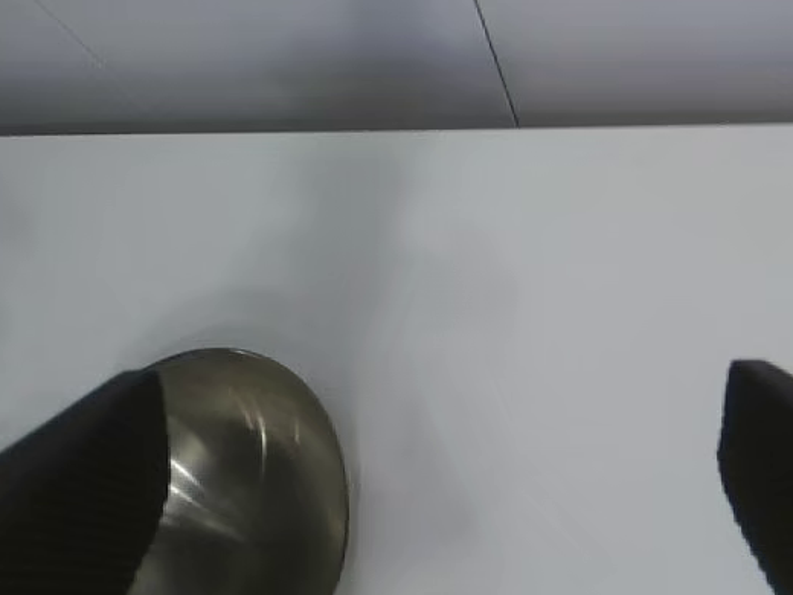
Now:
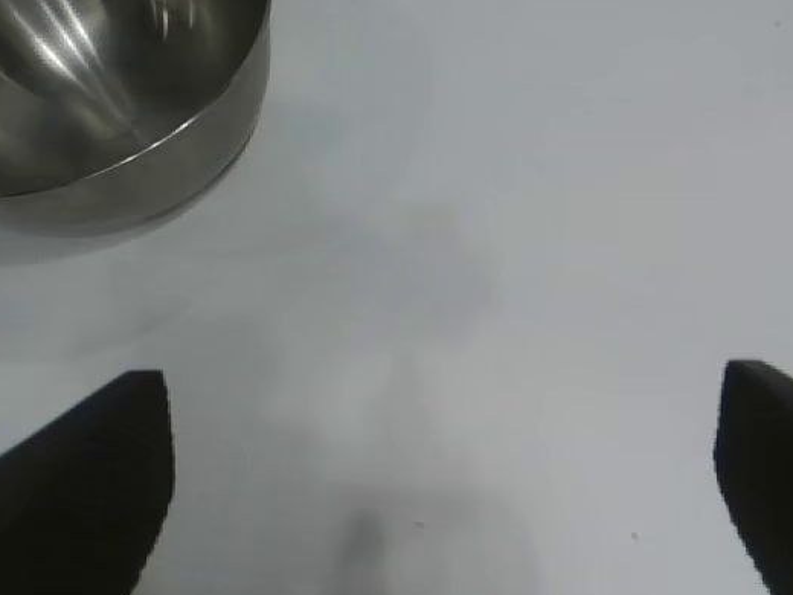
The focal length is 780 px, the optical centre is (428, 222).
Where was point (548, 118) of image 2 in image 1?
[609, 540]
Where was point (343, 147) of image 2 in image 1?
[419, 582]
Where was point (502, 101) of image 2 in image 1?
[564, 517]
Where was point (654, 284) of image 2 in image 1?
out of view
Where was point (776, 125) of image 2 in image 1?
out of view
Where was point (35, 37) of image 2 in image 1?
hidden
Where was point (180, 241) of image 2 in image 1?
out of view
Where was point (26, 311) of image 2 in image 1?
out of view
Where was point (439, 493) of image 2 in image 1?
out of view
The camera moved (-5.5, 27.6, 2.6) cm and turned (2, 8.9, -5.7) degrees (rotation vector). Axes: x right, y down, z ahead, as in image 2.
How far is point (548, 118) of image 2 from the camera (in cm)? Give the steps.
In image 1: (609, 540)
Lens distortion: small
Corrected for the turn = (609, 540) rotated by (-2, -8.9, 5.7) degrees = (453, 576)
Disparity in y = 576 − 118 = 458 px
Pixels from centre = 576 − 222 = 354 px
Depth = (focal length × move down − pixels from centre × move ahead) ÷ disparity = (780 × 27.6 − 354 × 2.6) ÷ 458 = (21528 − 920.4) ÷ 458 = 20607.6 ÷ 458 = 45.0 cm
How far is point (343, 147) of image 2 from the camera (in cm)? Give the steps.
In image 1: (419, 582)
Lens distortion: small
Corrected for the turn = (419, 582) rotated by (-2, -8.9, 5.7) degrees = (257, 613)
Disparity in y = 613 − 147 = 466 px
Pixels from centre = 613 − 222 = 391 px
Depth = (focal length × move down − pixels from centre × move ahead) ÷ disparity = (780 × 27.6 − 391 × 2.6) ÷ 466 = (21528 − 1016.6) ÷ 466 = 20511.4 ÷ 466 = 44.0 cm
